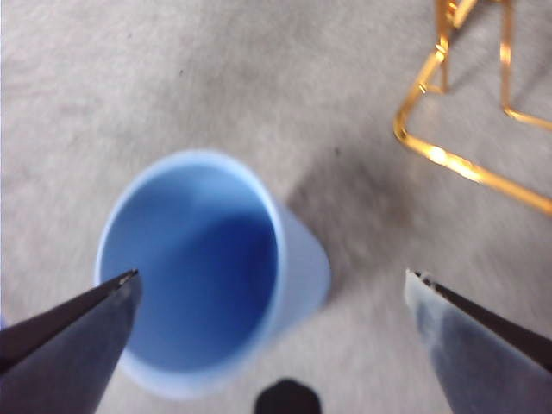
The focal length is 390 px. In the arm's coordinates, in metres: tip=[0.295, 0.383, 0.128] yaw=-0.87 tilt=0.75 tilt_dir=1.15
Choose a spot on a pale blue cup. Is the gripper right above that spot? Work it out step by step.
Pale blue cup: pixel (233, 269)
Where the gripper would land: (288, 299)
Offset right in the image ≈ -0.066 m
Offset up in the image ≈ 0.022 m
Image right, in the arm's axes = (cos(yaw), sin(yaw)) = (cos(-0.87), sin(-0.87)) = (0.645, -0.764)
Image up, in the arm's axes = (-sin(yaw), cos(yaw)) = (0.764, 0.645)
Move = offset right · image right + offset up · image up = -0.066 · (0.645, -0.764) + 0.022 · (0.764, 0.645) = (-0.026, 0.065) m
New position = tip + move = (0.295, 0.383) + (-0.026, 0.065) = (0.269, 0.448) m
Distance to move = √((-0.026)² + 0.065²) = 0.070 m
Lined up (within 0.02 m)? 0.070 ≥ 0.02, so no
